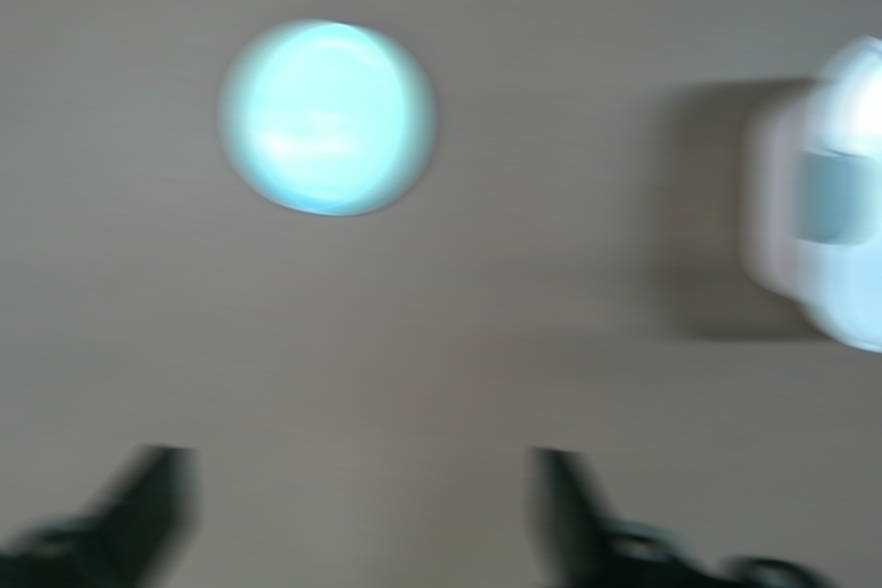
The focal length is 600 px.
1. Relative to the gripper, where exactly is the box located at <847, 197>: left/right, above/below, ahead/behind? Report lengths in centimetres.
right by 33.6, up by 8.1, forward by 27.8
